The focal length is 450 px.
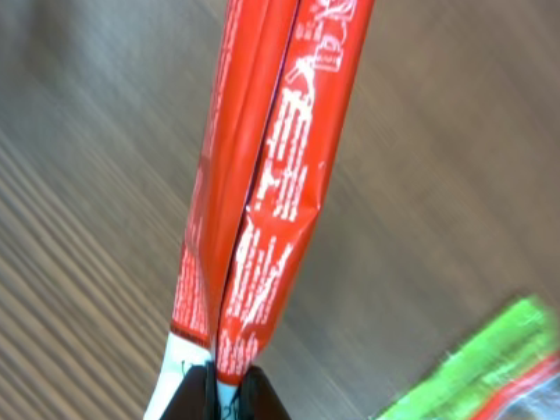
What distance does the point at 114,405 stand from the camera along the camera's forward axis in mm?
224

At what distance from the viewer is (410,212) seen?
10.42 inches

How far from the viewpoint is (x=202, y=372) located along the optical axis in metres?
0.084

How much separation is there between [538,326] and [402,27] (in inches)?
7.60

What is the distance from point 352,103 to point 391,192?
0.178 feet

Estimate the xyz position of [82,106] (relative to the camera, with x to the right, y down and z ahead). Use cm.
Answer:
(-10.1, -5.3, 22.1)

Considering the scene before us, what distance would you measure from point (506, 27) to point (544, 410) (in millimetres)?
229

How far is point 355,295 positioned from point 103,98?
17.2cm

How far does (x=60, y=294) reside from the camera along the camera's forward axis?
0.218 m

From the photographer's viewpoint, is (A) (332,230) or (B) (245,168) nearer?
(B) (245,168)

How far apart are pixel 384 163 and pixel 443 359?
11.8 cm

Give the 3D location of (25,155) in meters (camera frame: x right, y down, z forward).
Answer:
(-0.128, -0.028, 0.214)

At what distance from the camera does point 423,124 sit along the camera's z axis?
26.7 centimetres

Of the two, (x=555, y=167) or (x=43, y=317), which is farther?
(x=555, y=167)

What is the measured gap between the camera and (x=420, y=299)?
0.872 ft

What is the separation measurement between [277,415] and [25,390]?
0.202 m

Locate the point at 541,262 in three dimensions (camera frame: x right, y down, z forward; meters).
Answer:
(0.154, 0.031, 0.285)

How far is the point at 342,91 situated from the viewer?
0.256ft

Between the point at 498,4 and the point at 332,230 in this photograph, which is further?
the point at 498,4

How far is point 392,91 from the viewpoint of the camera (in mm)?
263

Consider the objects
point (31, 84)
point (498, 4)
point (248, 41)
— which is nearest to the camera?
point (248, 41)

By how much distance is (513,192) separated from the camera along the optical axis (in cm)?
28.1

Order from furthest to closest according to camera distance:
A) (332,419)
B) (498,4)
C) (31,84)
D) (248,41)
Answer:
1. (498,4)
2. (332,419)
3. (31,84)
4. (248,41)
